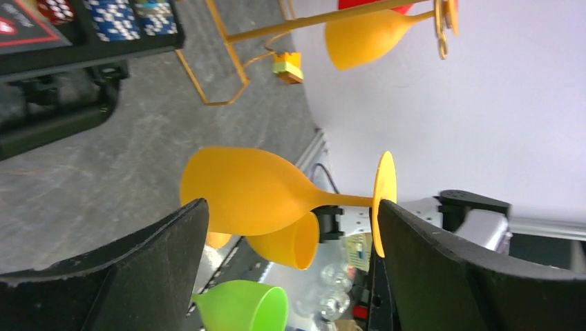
<question>For this image, determine the depth of point (363, 79). (Unit: mm)</question>
<answer>751 mm</answer>
<question>point (242, 60) vs point (17, 169), which is further away</question>
<answer>point (242, 60)</answer>
<question>Which is nearer to us in this shot, point (386, 232) or point (486, 83)?</question>
<answer>point (386, 232)</answer>
<question>Distance, point (486, 83) to point (301, 316), in mm?</question>
<answer>731 mm</answer>
<question>ok so point (301, 316) and point (325, 194), which one is further away from the camera in this shot</question>
<answer>point (301, 316)</answer>
